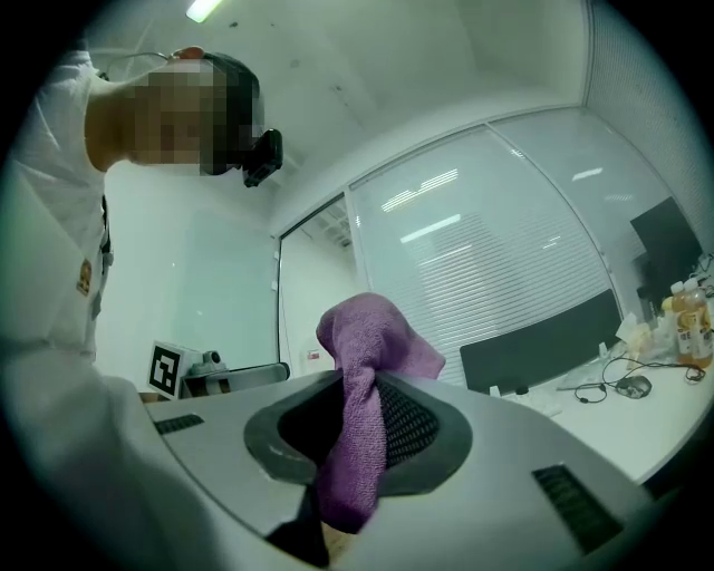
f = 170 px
whats closer to the camera the cloth at (x=375, y=336) or point (x=481, y=321)
Options: the cloth at (x=375, y=336) | point (x=481, y=321)
the cloth at (x=375, y=336)
How far back from the lens is point (x=434, y=346)?
Options: 1092 mm | 730 mm
730 mm
Tell me the distance from the viewpoint to point (x=283, y=211).
Options: 1767 mm | 8440 mm | 808 mm | 3861 mm
1767 mm
Depth of point (x=299, y=171) from the viewer?
Options: 4200 mm | 2838 mm | 6217 mm | 1917 mm
1917 mm
Which one is closer up, point (x=292, y=357) or point (x=464, y=268)?
Options: point (x=464, y=268) | point (x=292, y=357)
point (x=464, y=268)
What distance separates point (x=424, y=213) from the camera?
Options: 527 mm | 937 mm
937 mm
